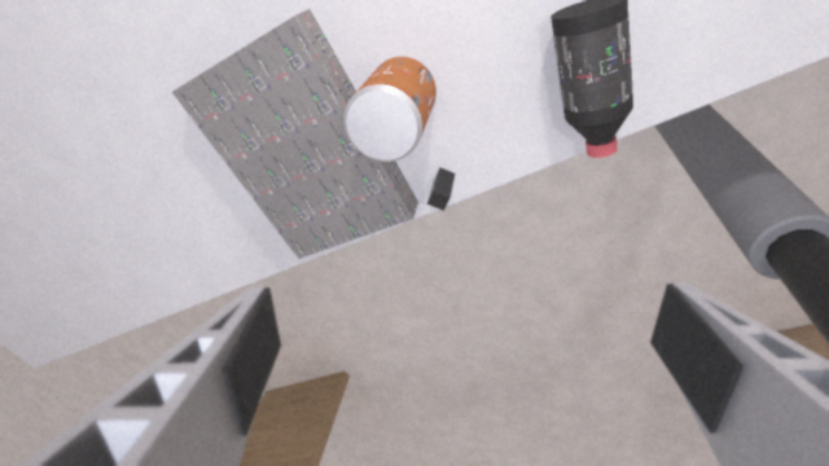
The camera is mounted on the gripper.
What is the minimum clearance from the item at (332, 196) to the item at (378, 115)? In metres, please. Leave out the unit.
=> 0.013
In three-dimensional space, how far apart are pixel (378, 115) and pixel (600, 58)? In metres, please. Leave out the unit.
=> 0.200
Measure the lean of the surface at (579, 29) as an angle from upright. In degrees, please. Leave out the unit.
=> 68
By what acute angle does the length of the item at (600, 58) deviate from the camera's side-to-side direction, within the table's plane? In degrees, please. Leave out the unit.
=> 73
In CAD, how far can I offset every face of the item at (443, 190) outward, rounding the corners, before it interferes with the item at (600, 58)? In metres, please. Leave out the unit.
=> 0.139
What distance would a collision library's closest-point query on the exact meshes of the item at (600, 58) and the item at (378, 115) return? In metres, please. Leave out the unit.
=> 0.123
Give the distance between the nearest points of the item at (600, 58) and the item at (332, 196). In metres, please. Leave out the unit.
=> 0.197
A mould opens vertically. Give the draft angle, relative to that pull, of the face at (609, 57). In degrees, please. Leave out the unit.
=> 72
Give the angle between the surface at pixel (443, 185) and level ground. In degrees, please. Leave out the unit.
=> 90
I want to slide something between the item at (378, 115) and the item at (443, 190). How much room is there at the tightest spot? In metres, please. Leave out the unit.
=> 0.063
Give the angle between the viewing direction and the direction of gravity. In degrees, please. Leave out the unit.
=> 36
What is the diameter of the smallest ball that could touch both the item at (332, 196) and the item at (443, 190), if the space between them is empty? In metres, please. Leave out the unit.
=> 0.031
